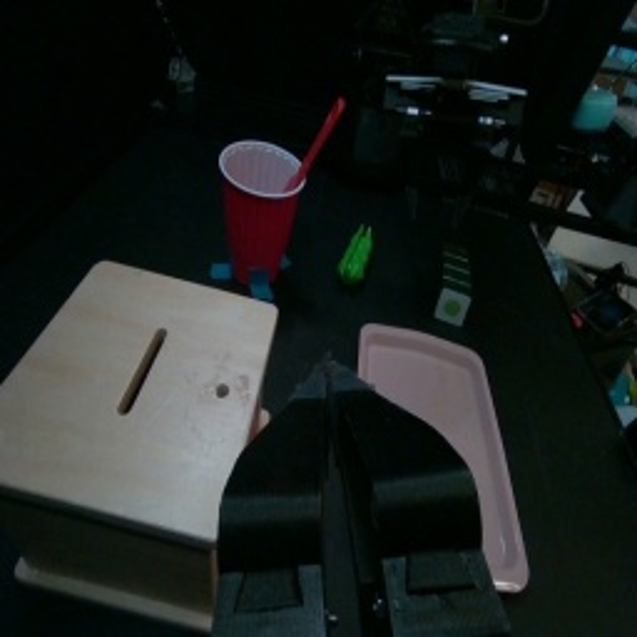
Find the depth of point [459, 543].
7.1 centimeters
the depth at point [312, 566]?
7.0 centimeters
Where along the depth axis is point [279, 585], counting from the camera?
6.9 centimeters
